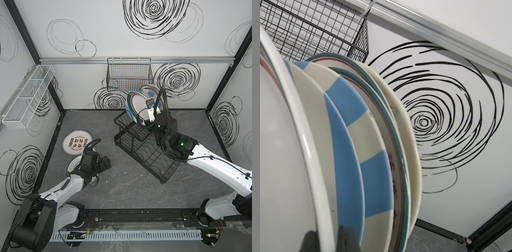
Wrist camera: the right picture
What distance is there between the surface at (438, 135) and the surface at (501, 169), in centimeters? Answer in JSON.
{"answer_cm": 17.2}

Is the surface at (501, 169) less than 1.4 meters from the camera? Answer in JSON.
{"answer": true}

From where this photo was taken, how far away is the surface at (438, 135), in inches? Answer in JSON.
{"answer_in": 24.1}

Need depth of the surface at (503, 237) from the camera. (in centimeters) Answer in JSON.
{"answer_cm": 74.9}

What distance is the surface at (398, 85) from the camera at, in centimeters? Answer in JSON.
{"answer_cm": 53.7}

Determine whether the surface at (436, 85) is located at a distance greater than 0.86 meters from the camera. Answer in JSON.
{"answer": false}

